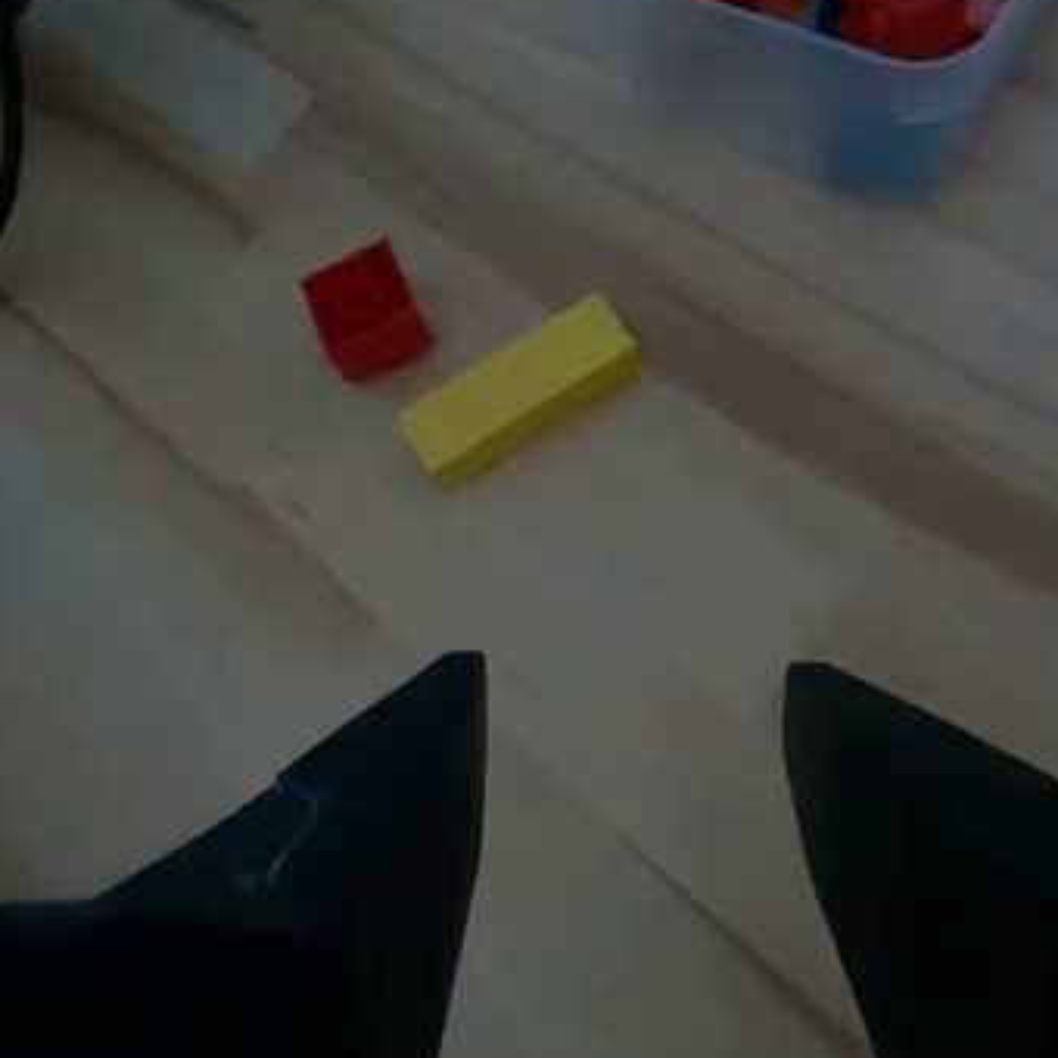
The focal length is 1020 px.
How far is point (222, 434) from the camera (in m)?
0.340
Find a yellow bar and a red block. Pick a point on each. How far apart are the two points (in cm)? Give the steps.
Yellow bar: at (564, 362), depth: about 30.4 cm
Red block: at (371, 325), depth: about 31.5 cm
Gap in the image plane: about 6.1 cm
Depth gap = 31.5 - 30.4 = 1.1 cm
Straight-line distance = sqrt(gap in the image plane^2 + depth gap^2) = sqrt(6.1^2 + 1.1^2) = 6.2 cm
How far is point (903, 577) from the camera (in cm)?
27.4
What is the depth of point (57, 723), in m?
0.316
